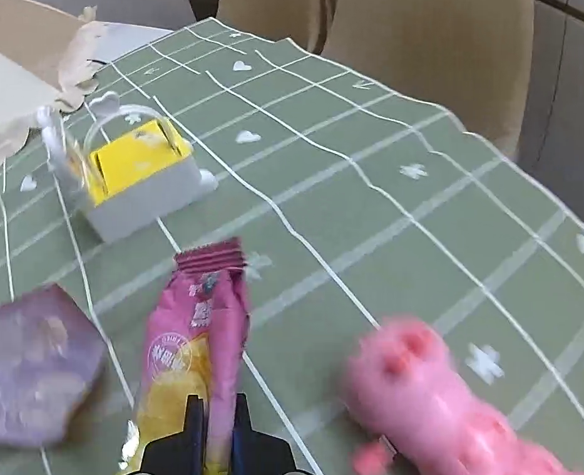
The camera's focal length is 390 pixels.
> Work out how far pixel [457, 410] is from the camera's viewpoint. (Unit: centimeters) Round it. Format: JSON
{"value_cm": 10}
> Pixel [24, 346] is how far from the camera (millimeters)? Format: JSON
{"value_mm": 132}
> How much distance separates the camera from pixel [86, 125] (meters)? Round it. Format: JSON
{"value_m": 0.30}
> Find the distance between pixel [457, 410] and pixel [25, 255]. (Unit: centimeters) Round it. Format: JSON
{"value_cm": 24}
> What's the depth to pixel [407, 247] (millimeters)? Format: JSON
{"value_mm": 170}
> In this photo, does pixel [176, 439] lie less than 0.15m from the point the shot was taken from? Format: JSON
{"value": true}
